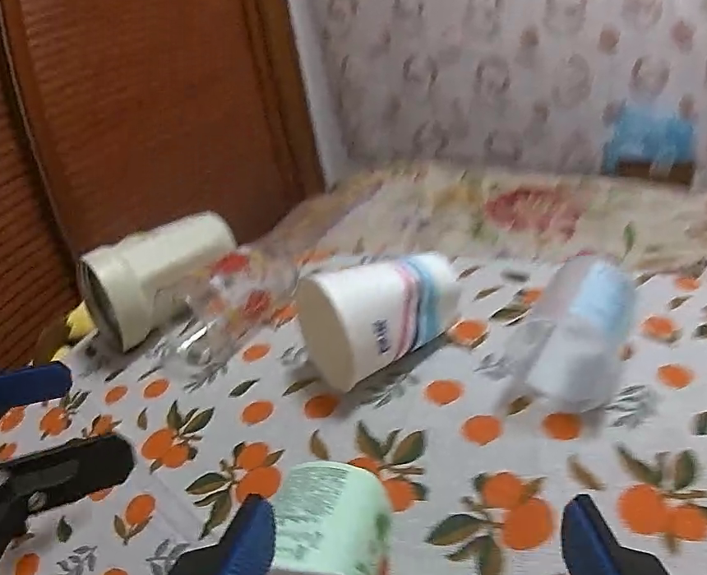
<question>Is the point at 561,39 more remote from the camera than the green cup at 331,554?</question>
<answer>yes</answer>
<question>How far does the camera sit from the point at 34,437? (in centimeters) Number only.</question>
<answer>33.4</answer>
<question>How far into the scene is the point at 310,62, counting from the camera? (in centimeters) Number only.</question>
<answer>225.4</answer>
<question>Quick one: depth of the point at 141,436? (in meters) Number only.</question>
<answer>0.304</answer>
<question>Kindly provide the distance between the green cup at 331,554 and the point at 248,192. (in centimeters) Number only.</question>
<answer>127.4</answer>
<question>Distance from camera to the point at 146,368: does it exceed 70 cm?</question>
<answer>no</answer>
